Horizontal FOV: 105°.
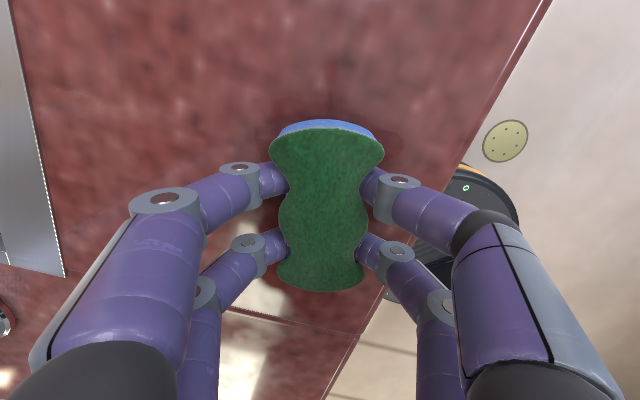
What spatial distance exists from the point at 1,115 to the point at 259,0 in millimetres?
169

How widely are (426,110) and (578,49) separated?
3.799 feet

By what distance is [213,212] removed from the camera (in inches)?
3.73

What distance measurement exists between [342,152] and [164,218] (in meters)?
0.08

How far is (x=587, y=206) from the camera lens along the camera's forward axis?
1.08 m

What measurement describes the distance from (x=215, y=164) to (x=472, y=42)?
6.24 inches

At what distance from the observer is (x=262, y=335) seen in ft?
0.76

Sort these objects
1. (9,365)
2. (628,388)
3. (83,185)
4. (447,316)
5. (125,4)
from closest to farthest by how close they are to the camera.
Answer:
(447,316)
(125,4)
(83,185)
(9,365)
(628,388)

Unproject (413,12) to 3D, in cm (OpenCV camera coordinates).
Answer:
(4.6, -9.2, 12.1)

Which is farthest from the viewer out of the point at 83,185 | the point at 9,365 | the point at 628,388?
the point at 628,388

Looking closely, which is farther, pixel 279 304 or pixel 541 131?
pixel 541 131

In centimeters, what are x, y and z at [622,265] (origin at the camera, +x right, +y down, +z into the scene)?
(147.5, 31.9, 121.2)

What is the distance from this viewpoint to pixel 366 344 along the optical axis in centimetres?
153.5

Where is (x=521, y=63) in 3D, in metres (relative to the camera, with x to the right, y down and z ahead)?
(0.695, -0.471, 0.858)

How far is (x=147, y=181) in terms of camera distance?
166 millimetres

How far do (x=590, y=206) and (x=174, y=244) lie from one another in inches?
62.38

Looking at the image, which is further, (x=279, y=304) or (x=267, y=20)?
(x=279, y=304)

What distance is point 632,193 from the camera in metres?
1.05

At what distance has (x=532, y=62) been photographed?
85.5cm

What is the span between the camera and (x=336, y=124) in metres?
0.13

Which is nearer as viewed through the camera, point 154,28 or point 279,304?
point 154,28

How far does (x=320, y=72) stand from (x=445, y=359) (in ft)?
0.46

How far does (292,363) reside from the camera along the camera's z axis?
24.7 cm
